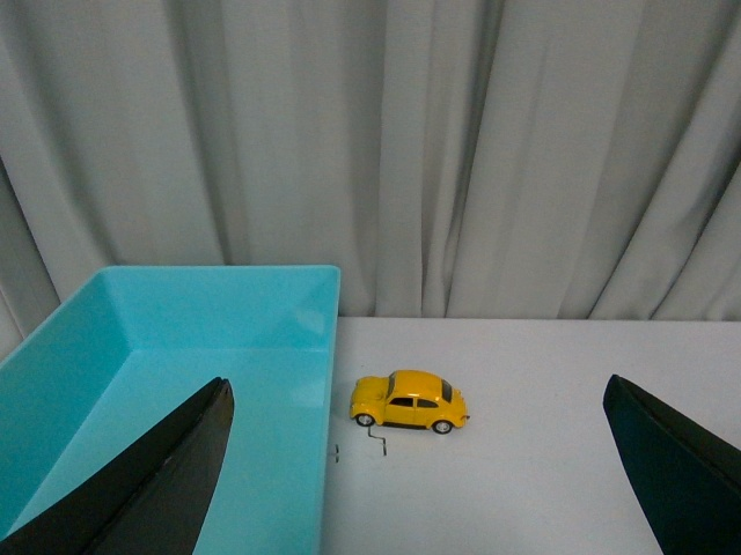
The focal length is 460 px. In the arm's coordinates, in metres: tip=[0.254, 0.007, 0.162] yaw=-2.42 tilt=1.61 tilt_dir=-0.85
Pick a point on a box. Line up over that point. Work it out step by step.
Box: at (163, 383)
Going straight down, the gripper lands: below the image
Error right in the image ~ -0.209 m
Error up in the image ~ 0.284 m
Image right, in the arm's axes = (cos(yaw), sin(yaw)) = (cos(-2.42), sin(-2.42)) = (-0.751, -0.661)
Image up, in the arm's axes = (-sin(yaw), cos(yaw)) = (0.661, -0.751)
Move = error right * image right + error up * image up = -0.209 * (-0.751, -0.661) + 0.284 * (0.661, -0.751) = (0.345, -0.075) m
Goal = tip + move = (0.254, 0.007) + (0.345, -0.075) = (0.599, -0.068) m
Length of the move = sqrt(0.345**2 + (-0.075)**2) = 0.353 m
Lined up before moving (within 0.02 m)? 0.353 >= 0.02, so no
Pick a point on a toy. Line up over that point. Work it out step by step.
Toy: at (411, 400)
Going straight down, the gripper lands: below the image
Error right in the image ~ 0.033 m
Error up in the image ~ 0.222 m
Image right, in the arm's axes = (cos(yaw), sin(yaw)) = (cos(-2.42), sin(-2.42)) = (-0.751, -0.661)
Image up, in the arm's axes = (-sin(yaw), cos(yaw)) = (0.661, -0.751)
Move = error right * image right + error up * image up = 0.033 * (-0.751, -0.661) + 0.222 * (0.661, -0.751) = (0.122, -0.189) m
Goal = tip + move = (0.254, 0.007) + (0.122, -0.189) = (0.376, -0.182) m
Length of the move = sqrt(0.122**2 + (-0.189)**2) = 0.225 m
Lined up before moving (within 0.02 m)? 0.225 >= 0.02, so no
